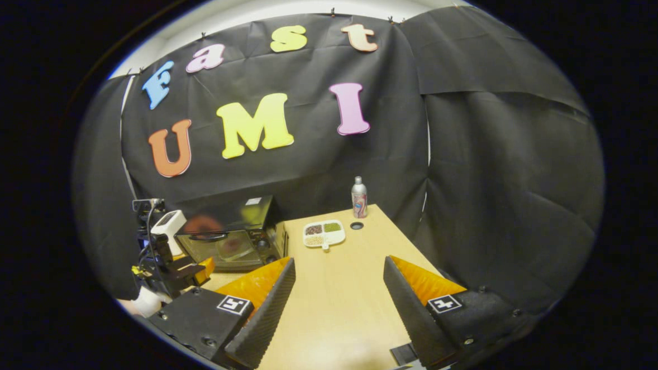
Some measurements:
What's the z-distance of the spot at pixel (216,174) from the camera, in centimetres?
72.8 cm

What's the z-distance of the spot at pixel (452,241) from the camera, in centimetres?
75.7 cm

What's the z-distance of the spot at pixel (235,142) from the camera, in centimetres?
72.7 cm

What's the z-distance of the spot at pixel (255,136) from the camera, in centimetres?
73.8 cm

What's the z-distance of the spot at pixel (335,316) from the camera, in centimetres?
31.0 cm

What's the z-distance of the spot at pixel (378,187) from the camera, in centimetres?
90.0 cm

